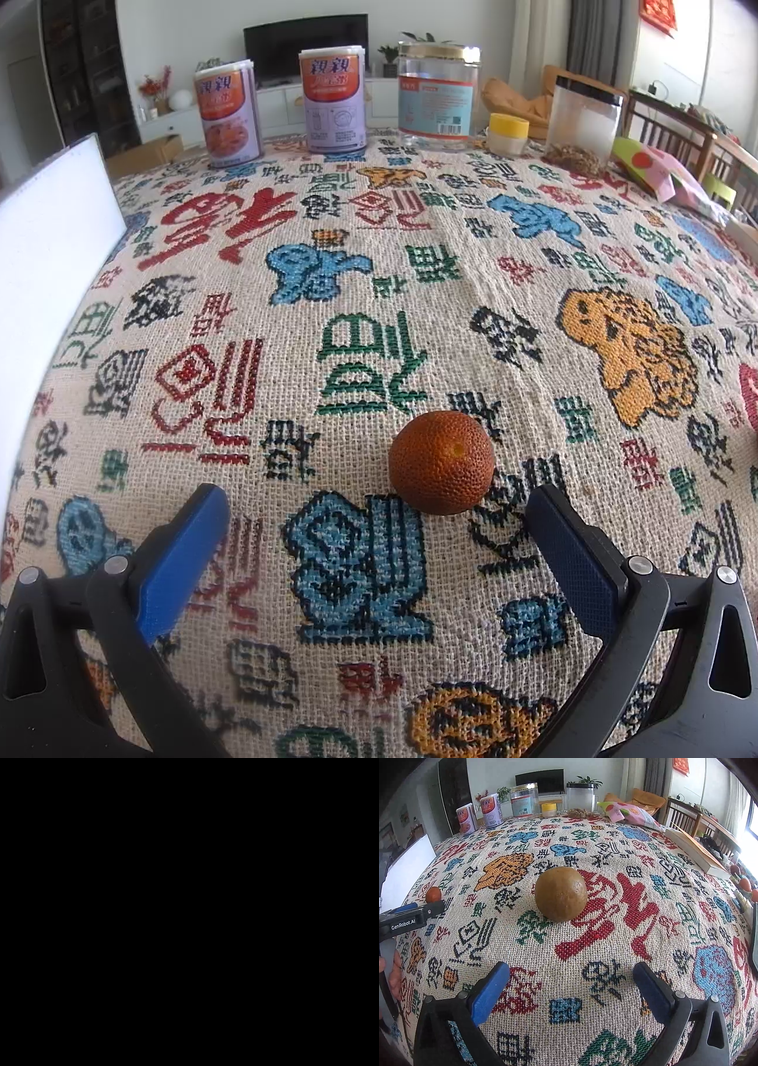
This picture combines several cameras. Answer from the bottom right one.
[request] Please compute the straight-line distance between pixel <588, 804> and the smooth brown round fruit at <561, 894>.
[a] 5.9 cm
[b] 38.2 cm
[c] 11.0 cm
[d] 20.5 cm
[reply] [b]
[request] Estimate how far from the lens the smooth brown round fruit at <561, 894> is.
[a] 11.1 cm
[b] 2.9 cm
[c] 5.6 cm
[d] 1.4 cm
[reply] [a]
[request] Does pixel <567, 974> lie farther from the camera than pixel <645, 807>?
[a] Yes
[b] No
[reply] [b]
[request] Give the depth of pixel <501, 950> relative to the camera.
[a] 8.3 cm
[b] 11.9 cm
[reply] [b]
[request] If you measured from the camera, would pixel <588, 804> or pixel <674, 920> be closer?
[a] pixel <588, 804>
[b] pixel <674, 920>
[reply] [b]
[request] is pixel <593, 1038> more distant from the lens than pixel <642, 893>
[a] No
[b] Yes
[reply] [a]
